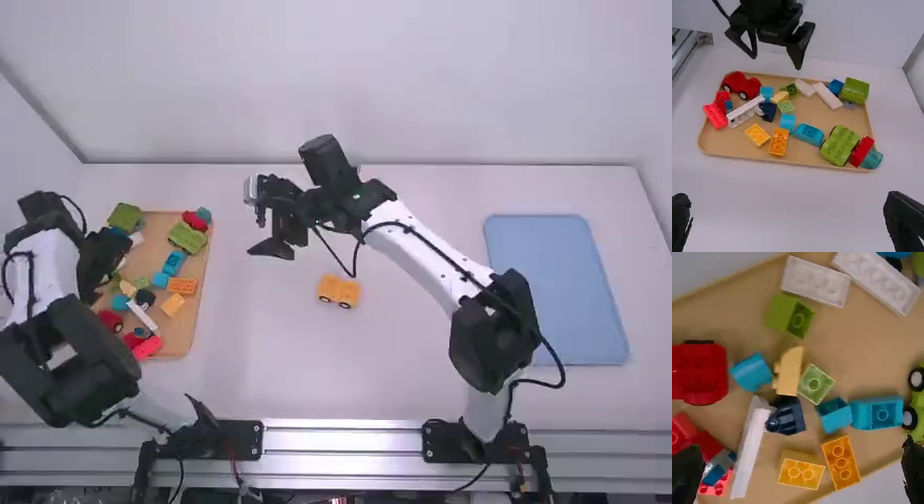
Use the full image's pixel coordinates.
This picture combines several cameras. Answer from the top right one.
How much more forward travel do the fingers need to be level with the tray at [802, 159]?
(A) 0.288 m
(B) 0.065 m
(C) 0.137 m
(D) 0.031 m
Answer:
A
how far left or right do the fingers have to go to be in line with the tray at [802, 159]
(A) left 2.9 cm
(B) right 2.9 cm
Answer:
B
